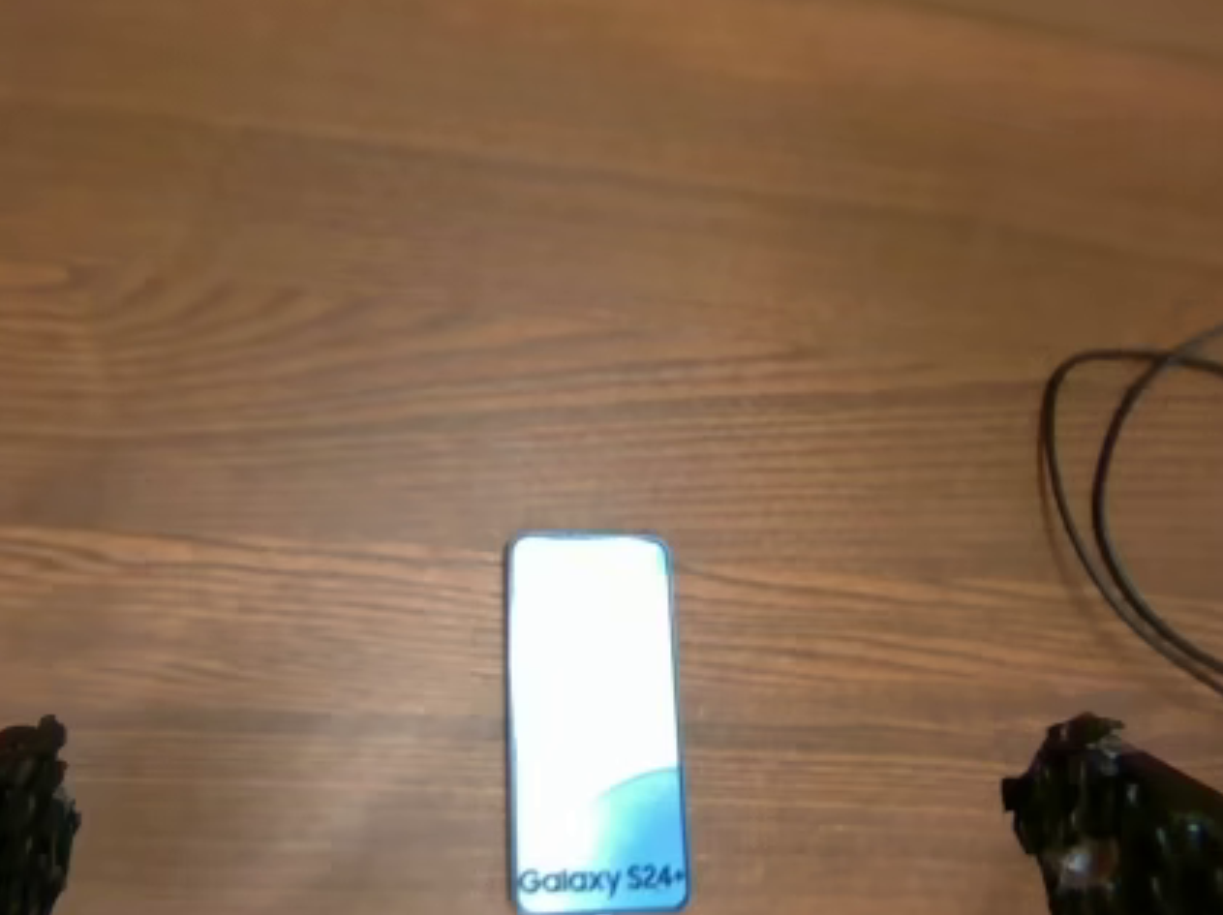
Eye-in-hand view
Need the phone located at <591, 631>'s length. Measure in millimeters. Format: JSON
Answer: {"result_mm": 158}
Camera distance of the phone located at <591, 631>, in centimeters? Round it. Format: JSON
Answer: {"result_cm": 42}
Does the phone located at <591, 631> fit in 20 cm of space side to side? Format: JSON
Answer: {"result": true}
